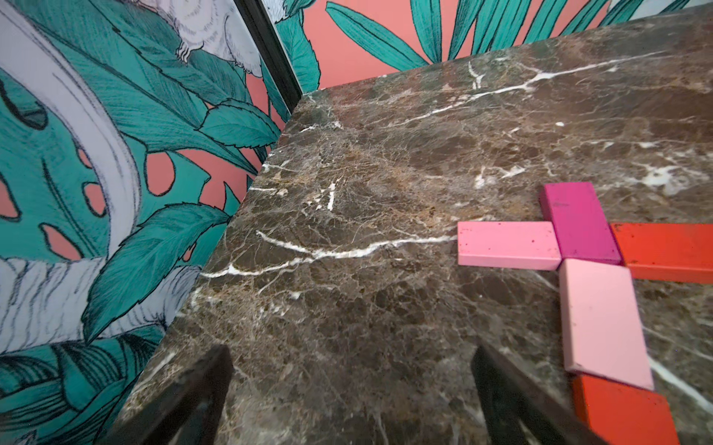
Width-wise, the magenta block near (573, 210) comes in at 3.5 centimetres.
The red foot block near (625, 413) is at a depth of 11.6 centimetres.
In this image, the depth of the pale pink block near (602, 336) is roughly 13.3 centimetres.
